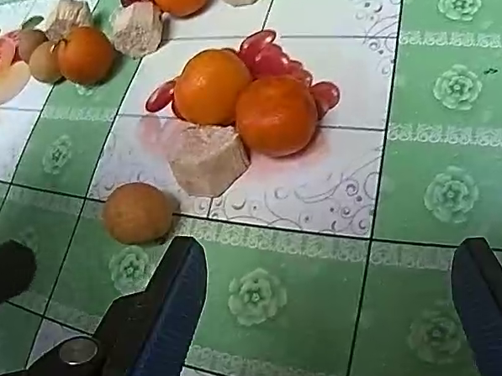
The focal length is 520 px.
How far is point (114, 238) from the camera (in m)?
0.20
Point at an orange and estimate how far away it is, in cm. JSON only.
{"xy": [274, 110], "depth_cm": 19.8}
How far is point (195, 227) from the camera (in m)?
0.21
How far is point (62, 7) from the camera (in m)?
0.27
